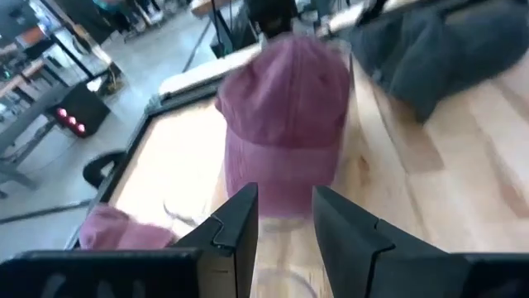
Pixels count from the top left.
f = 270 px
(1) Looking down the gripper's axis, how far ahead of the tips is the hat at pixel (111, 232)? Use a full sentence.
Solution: Projected onto the approach axis, the distance from the fingertips to the hat at pixel (111, 232) comes to 0.214 m.
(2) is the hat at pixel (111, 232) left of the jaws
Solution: Yes.
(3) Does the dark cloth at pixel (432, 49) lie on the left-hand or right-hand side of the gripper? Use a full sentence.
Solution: Measured against the claw, the dark cloth at pixel (432, 49) lies right.
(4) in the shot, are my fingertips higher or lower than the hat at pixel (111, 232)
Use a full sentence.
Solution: In the shot, the fingertips appear higher than the hat at pixel (111, 232).
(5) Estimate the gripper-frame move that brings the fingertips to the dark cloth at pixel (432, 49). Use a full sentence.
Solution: It's 0.193 m to the right, 0.063 m up and 0.252 m forward.
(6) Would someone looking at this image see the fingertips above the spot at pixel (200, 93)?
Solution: No.
